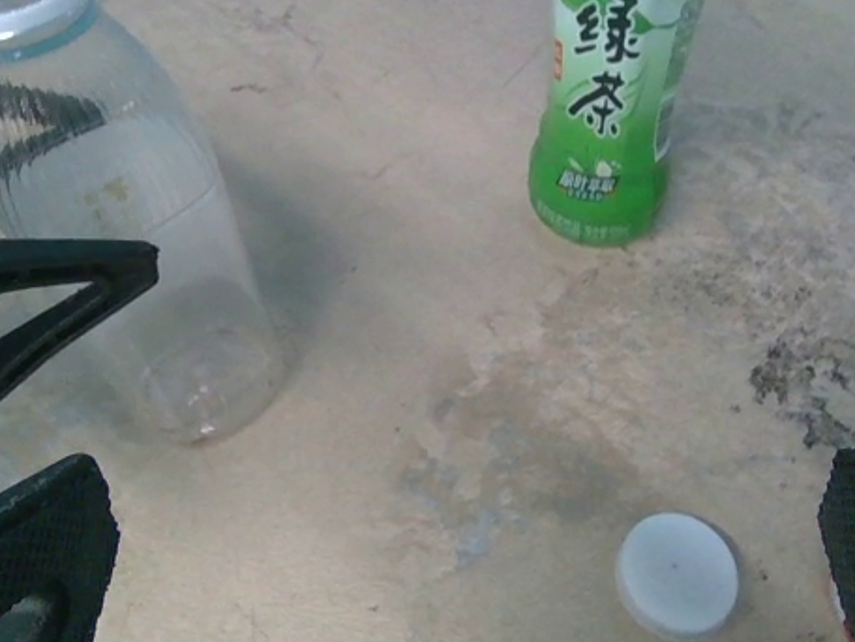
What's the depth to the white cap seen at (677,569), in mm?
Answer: 247 mm
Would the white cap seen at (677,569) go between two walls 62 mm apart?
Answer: yes
